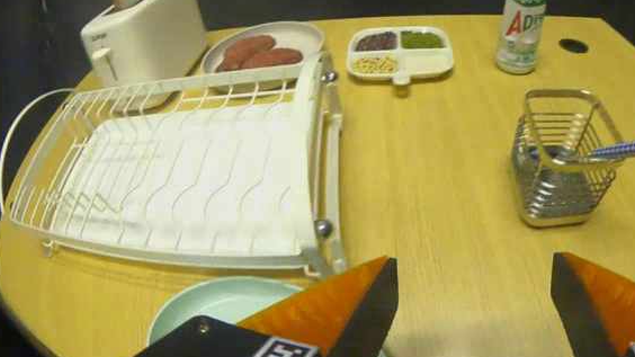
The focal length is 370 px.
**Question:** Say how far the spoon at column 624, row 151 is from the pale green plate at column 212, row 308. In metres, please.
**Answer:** 0.359 metres

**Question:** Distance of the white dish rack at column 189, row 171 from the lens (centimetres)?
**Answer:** 42.1 centimetres

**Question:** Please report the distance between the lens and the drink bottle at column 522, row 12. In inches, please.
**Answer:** 14.5 inches

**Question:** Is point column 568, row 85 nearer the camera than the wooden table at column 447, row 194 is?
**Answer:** no

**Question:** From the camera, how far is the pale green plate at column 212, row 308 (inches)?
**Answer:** 11.8 inches

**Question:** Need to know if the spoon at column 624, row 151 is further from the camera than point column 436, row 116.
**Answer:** no

